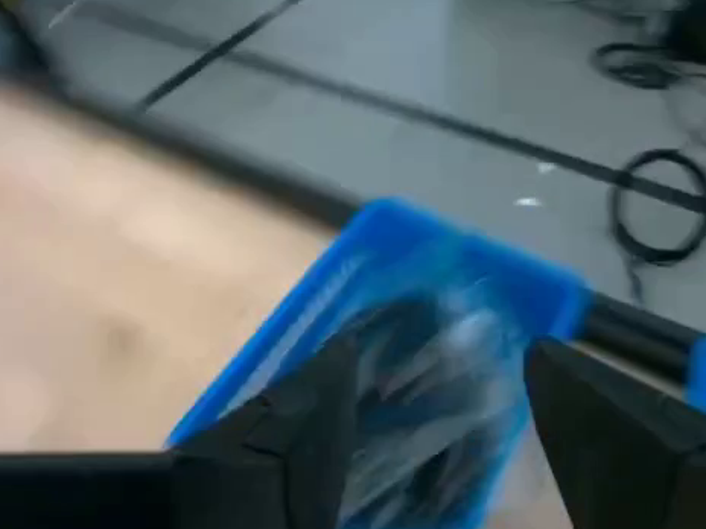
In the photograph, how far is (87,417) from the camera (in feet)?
0.861

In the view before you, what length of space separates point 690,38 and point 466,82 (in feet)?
2.582

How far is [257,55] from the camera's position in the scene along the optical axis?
1972 mm

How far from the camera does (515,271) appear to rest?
0.224m

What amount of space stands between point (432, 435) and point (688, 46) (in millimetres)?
2040

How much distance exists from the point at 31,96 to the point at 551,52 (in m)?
1.833

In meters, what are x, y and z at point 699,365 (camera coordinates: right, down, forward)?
(0.139, 0.041, 0.187)

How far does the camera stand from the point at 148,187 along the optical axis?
1.200 ft

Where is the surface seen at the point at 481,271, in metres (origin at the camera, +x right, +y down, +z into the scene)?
(0.061, 0.003, 0.229)

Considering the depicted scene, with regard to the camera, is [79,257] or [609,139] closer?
[79,257]

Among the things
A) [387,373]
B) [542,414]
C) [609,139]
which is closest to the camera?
[542,414]

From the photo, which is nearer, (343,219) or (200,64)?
(343,219)

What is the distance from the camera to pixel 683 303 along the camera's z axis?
3.653 ft

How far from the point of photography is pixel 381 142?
5.217 ft

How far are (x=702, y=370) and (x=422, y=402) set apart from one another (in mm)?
114

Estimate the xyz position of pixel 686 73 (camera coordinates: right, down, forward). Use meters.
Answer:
(1.169, -0.669, 1.636)

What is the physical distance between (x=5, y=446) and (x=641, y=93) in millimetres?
1901

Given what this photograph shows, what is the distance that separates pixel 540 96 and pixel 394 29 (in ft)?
2.314

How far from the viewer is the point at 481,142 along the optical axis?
154.4cm

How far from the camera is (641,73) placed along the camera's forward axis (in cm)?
165.2

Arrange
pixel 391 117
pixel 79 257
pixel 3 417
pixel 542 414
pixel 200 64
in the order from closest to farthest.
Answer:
pixel 542 414 → pixel 3 417 → pixel 79 257 → pixel 391 117 → pixel 200 64

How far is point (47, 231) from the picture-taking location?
0.346m

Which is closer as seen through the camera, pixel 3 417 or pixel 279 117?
pixel 3 417
